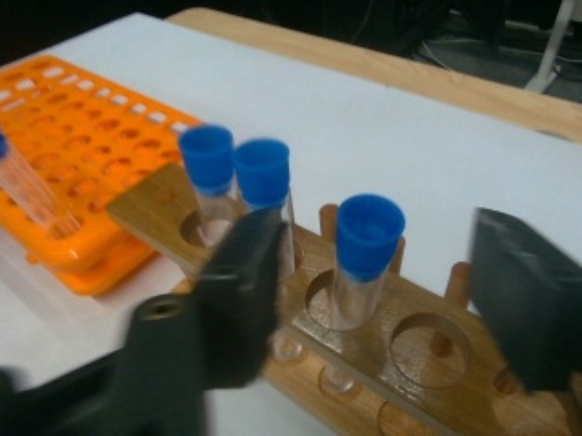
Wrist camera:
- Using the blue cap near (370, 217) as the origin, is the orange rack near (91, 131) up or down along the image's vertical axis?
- up
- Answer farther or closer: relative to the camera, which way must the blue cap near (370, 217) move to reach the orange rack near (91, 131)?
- farther
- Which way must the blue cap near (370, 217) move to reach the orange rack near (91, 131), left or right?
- left
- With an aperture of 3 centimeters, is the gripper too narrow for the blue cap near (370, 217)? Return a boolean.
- false
